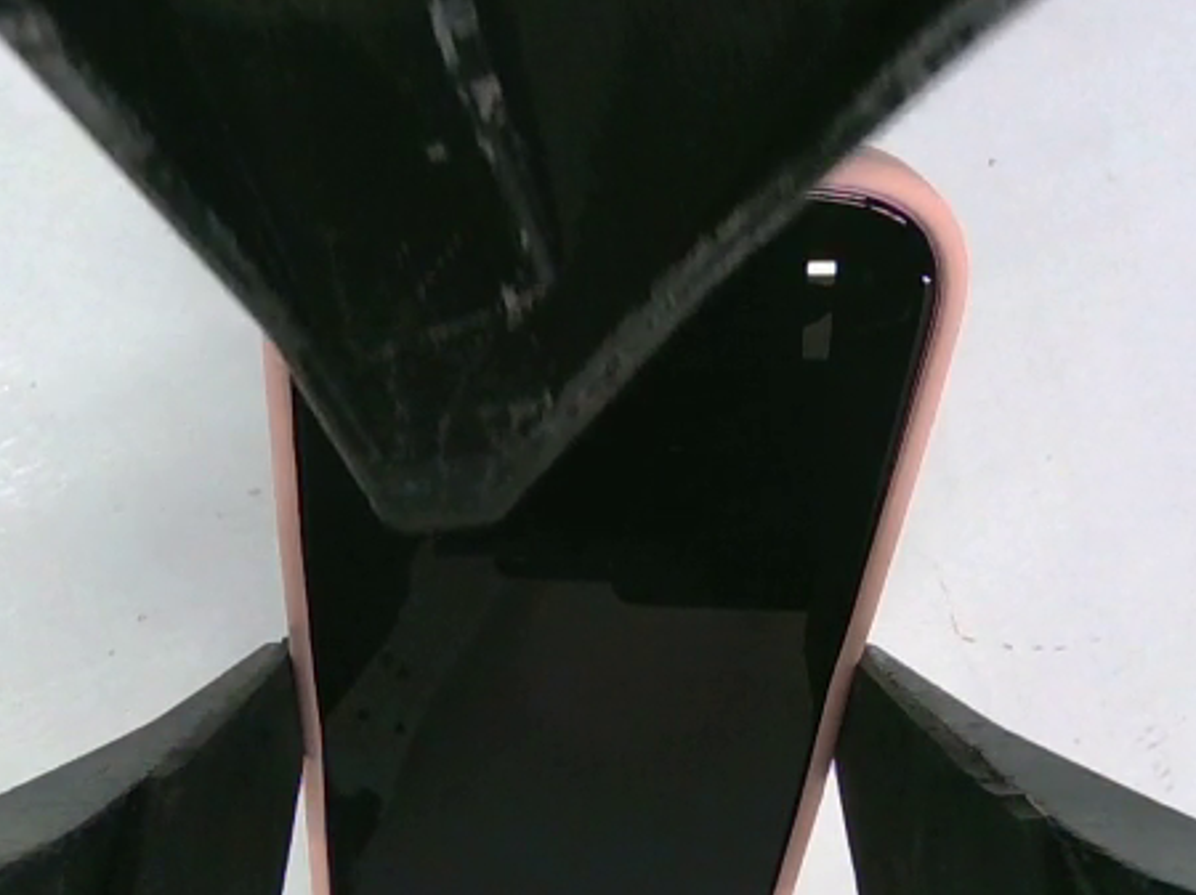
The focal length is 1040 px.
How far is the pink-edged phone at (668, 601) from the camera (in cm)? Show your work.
Physical span ≈ 7.5 cm
Opposite edges: (289, 633), (880, 584)
Span in pixels = √((880 − 289)² + (633 − 584)²) = 593 px
Depth = focal length × physical span / span in pixels = 1040 × 7.5 / 593 = 13.2 cm
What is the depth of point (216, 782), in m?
0.106
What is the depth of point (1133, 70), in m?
0.366
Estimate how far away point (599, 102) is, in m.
0.065
